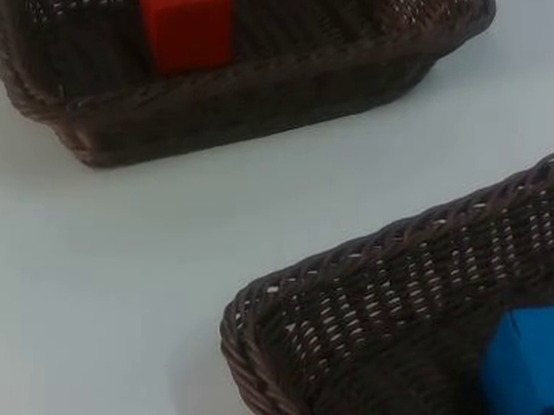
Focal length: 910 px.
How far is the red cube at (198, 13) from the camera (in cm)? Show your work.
Physical size ≈ 5.5 cm
Edge pixels: (144, 24), (232, 7)
Apparent size = √((232 - 144)² + (24 - 7)²) = 90 px
Depth = focal length × physical size / apparent size = 910 × 5.5 / 90 = 55.6 cm
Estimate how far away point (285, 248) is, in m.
0.516
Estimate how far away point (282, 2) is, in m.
0.641
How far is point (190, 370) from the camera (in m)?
0.467
